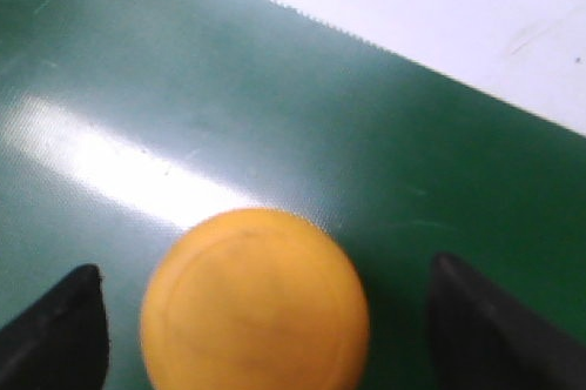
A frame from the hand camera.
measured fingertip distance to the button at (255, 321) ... 0.01 meters
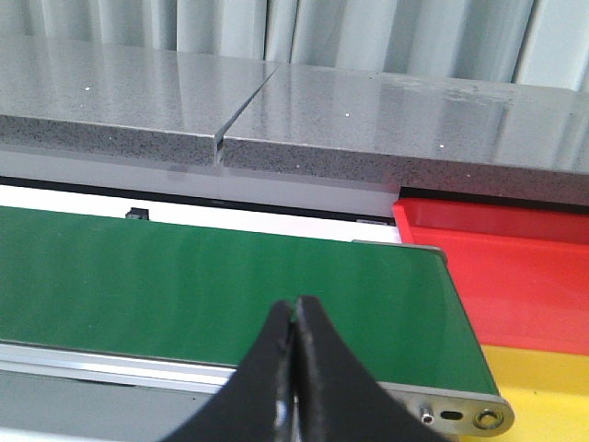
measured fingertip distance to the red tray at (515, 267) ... 0.43 meters
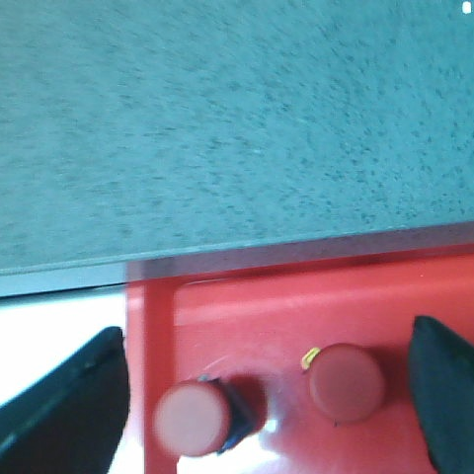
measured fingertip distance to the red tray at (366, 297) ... 0.21 meters
